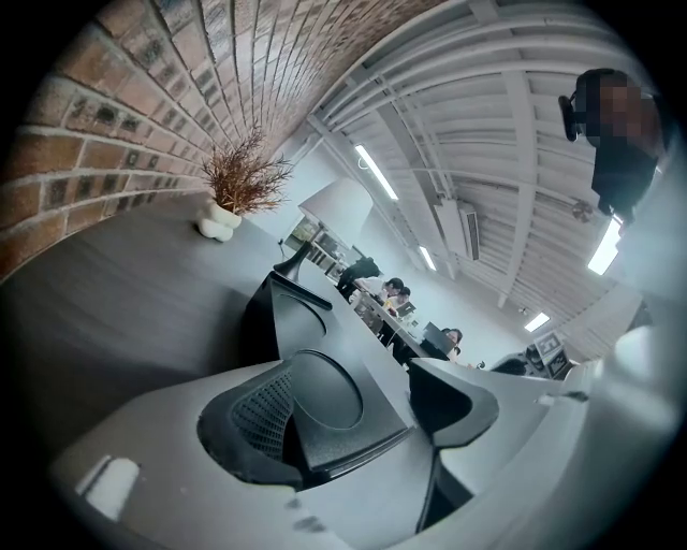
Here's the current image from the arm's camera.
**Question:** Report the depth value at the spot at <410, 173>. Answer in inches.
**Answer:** 89 in

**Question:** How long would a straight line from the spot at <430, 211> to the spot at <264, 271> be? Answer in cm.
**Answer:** 319 cm

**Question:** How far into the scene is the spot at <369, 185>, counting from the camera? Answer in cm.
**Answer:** 322 cm

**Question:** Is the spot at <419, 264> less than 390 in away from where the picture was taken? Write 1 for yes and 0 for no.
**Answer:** 1

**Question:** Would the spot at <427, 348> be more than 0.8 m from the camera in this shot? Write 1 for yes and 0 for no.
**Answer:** 1

